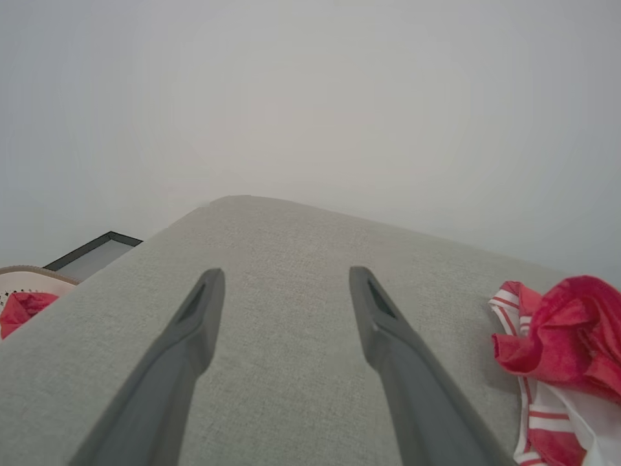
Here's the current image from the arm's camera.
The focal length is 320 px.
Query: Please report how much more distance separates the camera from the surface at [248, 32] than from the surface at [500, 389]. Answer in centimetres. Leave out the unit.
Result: 32.1
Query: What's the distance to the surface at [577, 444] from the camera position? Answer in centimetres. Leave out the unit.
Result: 20.2
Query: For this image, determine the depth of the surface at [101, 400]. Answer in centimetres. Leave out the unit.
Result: 20.3
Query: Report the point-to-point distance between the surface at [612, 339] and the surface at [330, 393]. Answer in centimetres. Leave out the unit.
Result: 18.0
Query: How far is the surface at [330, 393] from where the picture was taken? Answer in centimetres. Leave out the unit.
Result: 22.0
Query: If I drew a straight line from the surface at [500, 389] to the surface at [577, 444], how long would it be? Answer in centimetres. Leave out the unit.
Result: 5.1
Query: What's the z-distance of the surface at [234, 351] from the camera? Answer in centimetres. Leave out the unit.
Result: 23.9
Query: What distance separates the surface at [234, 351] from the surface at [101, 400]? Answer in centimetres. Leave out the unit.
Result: 9.3
